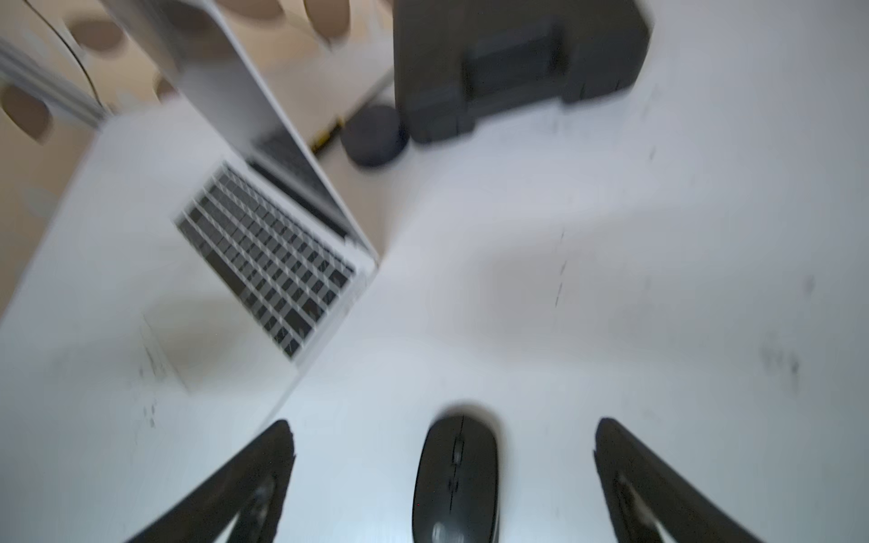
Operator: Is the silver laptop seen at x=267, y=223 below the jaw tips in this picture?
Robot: No.
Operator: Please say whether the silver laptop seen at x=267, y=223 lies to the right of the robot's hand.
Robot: No.
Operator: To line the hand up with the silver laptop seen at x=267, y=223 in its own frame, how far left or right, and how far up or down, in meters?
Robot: 0.202 m left, then 0.027 m down.
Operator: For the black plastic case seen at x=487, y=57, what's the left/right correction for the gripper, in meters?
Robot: 0.047 m right.
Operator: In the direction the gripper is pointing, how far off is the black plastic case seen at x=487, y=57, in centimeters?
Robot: 29.0 cm.
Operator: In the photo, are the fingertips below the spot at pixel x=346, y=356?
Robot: Yes.
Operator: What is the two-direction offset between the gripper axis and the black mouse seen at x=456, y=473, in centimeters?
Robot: 1.3 cm right, then 12.0 cm down.
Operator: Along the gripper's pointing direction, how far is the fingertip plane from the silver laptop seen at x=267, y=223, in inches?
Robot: 11.0 in.
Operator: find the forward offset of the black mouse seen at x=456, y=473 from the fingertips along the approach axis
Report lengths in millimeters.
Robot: 64 mm.
